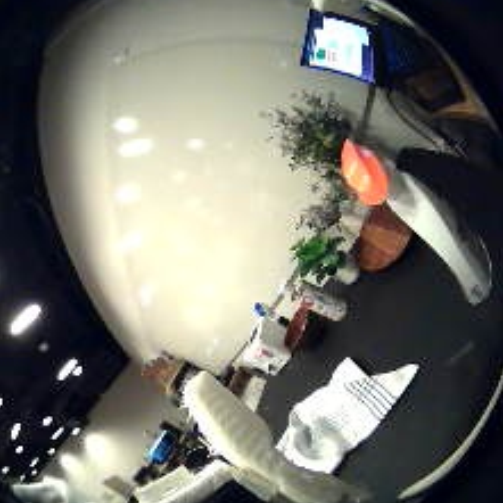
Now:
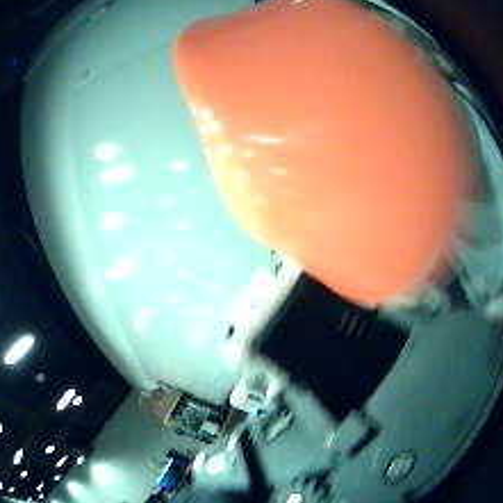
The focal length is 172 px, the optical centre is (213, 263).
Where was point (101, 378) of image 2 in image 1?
[103, 347]
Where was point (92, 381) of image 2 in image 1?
[94, 349]
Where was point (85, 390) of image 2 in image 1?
[86, 360]
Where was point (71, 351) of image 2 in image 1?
[75, 321]
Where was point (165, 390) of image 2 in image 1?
[166, 360]
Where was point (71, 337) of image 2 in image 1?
[76, 308]
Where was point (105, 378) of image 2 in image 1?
[106, 349]
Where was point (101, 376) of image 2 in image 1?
[102, 347]
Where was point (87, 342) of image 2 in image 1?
[91, 313]
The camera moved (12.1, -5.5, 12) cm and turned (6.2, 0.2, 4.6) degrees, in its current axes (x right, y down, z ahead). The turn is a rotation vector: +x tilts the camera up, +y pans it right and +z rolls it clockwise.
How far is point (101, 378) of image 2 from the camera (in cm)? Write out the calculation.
Match in image 1: (103, 347)
Lens distortion: too large to triangulate
Depth ≈ 380.6 cm
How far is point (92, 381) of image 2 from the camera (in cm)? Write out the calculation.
Match in image 1: (94, 349)
Lens distortion: too large to triangulate
Depth ≈ 346.7 cm
